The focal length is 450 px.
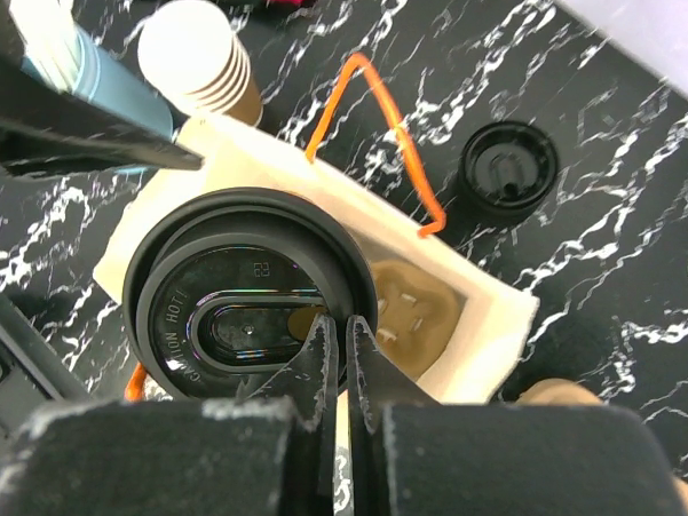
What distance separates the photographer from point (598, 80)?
493 mm

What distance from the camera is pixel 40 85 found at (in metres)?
0.143

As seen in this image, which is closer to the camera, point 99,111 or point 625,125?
point 99,111

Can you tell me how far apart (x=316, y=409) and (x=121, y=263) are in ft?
0.730

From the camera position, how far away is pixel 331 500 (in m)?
0.065

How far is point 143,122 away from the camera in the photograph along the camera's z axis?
1.631ft

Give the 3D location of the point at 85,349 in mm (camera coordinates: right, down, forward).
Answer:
(-309, 109, 532)

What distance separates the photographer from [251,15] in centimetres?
55.6

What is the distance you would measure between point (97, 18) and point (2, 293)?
37.1 centimetres

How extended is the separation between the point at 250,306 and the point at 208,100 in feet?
1.108

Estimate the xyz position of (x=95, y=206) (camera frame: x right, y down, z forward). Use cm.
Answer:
(-30.6, -6.3, 55.2)

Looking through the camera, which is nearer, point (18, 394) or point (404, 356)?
point (404, 356)

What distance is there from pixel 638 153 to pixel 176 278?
20.31 inches

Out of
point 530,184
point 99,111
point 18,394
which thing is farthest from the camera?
point 18,394

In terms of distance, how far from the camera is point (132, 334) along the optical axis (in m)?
0.147

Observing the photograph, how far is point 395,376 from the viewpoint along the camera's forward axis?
0.091m

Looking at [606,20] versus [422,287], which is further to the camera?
[606,20]

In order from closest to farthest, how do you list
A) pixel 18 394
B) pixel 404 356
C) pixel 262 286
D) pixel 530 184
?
1. pixel 262 286
2. pixel 530 184
3. pixel 404 356
4. pixel 18 394

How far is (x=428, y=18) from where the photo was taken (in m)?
0.527

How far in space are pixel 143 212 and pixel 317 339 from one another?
18.6 cm

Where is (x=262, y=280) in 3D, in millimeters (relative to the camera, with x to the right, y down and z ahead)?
(-26, 7, 143)

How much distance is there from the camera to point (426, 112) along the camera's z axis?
514mm

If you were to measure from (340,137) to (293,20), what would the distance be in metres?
0.164
